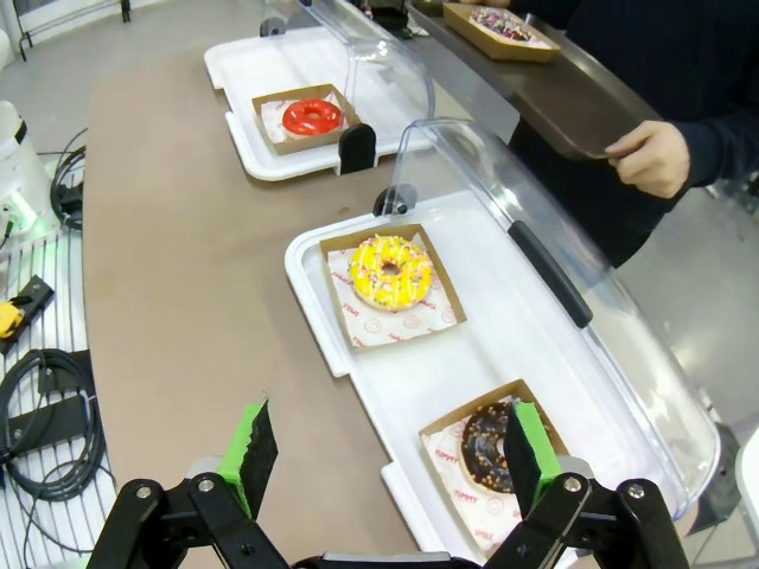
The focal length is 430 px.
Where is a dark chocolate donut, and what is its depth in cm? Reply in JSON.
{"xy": [486, 426], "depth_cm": 38.6}
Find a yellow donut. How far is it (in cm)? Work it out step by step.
Location: (391, 272)
Edges: (354, 254), (427, 291)
Size in pixels = sqrt((427 - 354)^2 + (291 - 254)^2) = 82 px
Actual size: about 9.2 cm
Depth = focal length * actual size / size in pixels = 430 * 9.2 / 82 = 48.2 cm
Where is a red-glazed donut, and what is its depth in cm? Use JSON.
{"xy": [310, 117], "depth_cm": 60.9}
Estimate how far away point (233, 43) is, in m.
0.750
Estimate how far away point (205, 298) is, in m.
0.467
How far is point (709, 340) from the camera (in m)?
1.667
